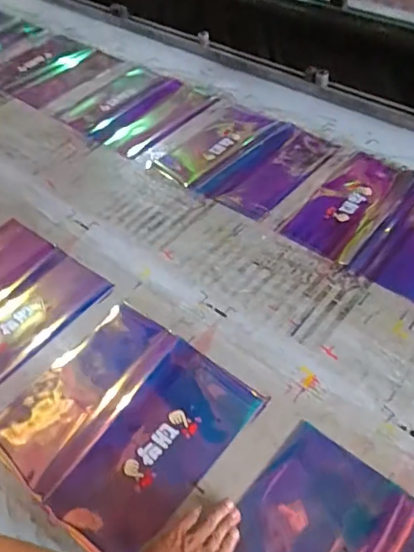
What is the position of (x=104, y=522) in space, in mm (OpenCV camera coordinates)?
(-130, 314, 627)

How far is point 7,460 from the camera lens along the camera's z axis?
2.258 feet

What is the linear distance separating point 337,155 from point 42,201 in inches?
24.54

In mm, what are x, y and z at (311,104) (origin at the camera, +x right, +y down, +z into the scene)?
(245, -398, 1156)

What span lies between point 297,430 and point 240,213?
0.448 metres

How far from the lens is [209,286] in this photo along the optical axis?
0.863 meters

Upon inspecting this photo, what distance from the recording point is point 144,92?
1.260 m

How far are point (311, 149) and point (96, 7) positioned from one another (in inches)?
37.59

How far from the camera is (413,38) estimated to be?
54.00 inches

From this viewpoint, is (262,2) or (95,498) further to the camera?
(262,2)

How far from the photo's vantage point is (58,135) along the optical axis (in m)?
1.163

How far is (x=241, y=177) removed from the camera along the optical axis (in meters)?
1.026

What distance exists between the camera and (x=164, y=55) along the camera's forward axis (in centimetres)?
135.1

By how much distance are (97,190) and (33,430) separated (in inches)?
20.11

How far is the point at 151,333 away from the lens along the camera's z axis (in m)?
0.804

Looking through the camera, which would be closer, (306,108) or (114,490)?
(114,490)

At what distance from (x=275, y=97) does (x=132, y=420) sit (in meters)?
0.835

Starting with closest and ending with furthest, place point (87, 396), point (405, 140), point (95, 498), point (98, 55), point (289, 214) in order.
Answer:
point (95, 498) < point (87, 396) < point (289, 214) < point (405, 140) < point (98, 55)

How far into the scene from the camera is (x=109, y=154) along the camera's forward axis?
1103mm

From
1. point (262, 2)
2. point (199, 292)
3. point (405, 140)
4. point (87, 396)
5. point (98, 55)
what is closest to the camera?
point (87, 396)

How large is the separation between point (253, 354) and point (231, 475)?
0.185 meters

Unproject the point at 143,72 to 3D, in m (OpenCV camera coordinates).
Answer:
(-0.166, -0.535, 1.331)

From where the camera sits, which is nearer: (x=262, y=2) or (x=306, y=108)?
(x=306, y=108)
